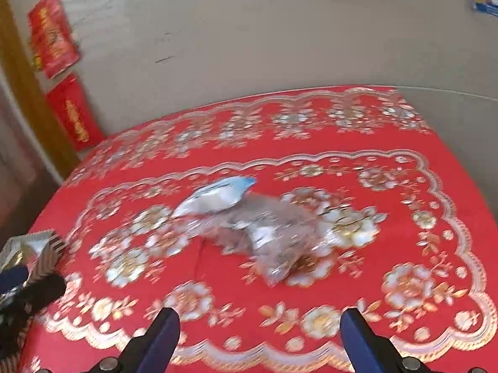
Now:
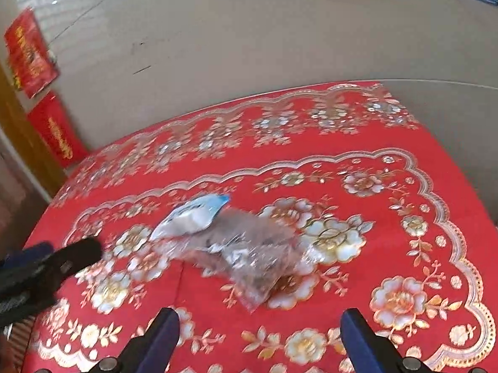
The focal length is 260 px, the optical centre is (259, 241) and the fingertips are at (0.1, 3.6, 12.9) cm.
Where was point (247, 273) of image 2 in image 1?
[270, 249]
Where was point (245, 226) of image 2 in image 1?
[269, 206]
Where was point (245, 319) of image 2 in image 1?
[264, 295]
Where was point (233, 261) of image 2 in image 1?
[257, 239]
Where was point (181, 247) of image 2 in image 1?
[205, 223]
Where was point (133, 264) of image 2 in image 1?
[151, 241]
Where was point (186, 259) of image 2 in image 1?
[208, 236]
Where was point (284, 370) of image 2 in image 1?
[301, 344]
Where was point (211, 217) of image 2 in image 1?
[239, 195]
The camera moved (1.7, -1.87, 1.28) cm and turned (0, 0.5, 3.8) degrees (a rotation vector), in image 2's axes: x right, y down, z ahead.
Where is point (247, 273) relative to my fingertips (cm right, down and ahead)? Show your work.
Match in image 1: (270, 249)
Lens distortion: small
With the camera's turn undone = (270, 249) rotated by (0, -0.5, -3.8) degrees = (268, 248)
Disparity in y = 248 - 273 = -25 px
Pixels from centre = 248 - 241 = 7 px
Depth = (focal length * move down - pixels from centre * move ahead) / disparity = (260 * (-1.87) - 7 * 1.28) / (-25) = (-486.2 - 8.96) / (-25) = -495.16 / (-25) = 19.8 cm
Right of the camera = (x - centre x) * depth / focal length = (247 - 259) * 19.8 / 260 = -0.9 cm
Down from the camera = (y - centre y) * depth / focal length = (273 - 241) * 19.8 / 260 = 2.4 cm
Offset = (right, down, depth) - fingertips = (-0.9, 2.4, 19.8) - (0.1, 3.6, 12.9) = (-1.0, -1.2, 6.9) cm
Would closing now pinch that exact spot? no
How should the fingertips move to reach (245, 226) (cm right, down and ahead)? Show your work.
Match in image 1: (269, 206)
Lens distortion: small
With the camera's turn undone = (269, 206) rotated by (0, -0.5, -3.8) degrees = (264, 205)
Disparity in y = 205 - 226 = -21 px
Pixels from centre = 205 - 241 = -36 px
Depth = (focal length * move down - pixels from centre * move ahead) / disparity = (260 * (-1.87) - (-36) * 1.28) / (-21) = (-486.2 - (-46.08)) / (-21) = -440.12 / (-21) = 21.0 cm
Right of the camera = (x - centre x) * depth / focal length = (245 - 259) * 21.0 / 260 = -1.1 cm
Down from the camera = (y - centre y) * depth / focal length = (226 - 241) * 21.0 / 260 = -1.2 cm
Offset = (right, down, depth) - fingertips = (-1.1, -1.2, 21.0) - (0.1, 3.6, 12.9) = (-1.2, -4.8, 8.1) cm
Would closing now pinch that exact spot? no
